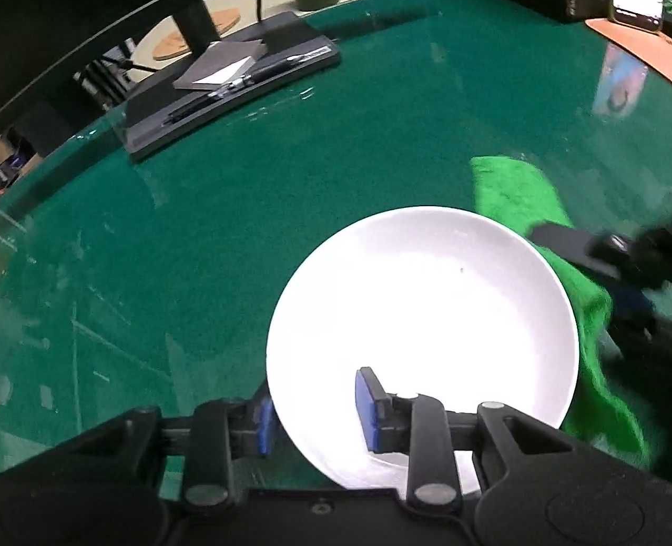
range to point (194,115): 33.4 cm
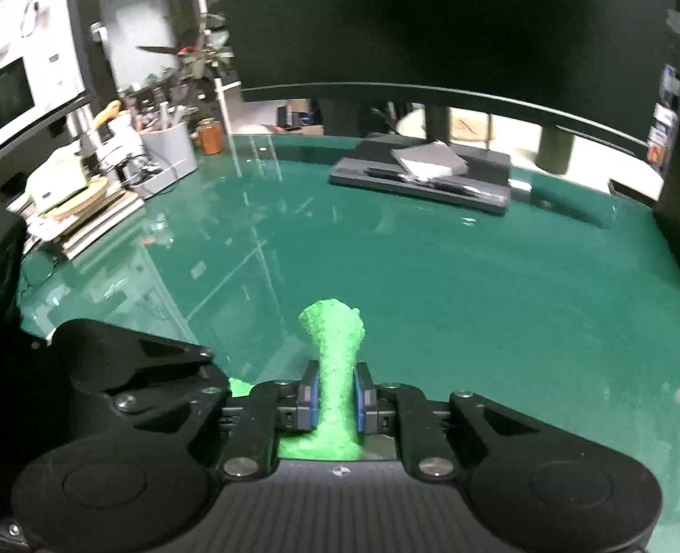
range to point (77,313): 27.9 cm
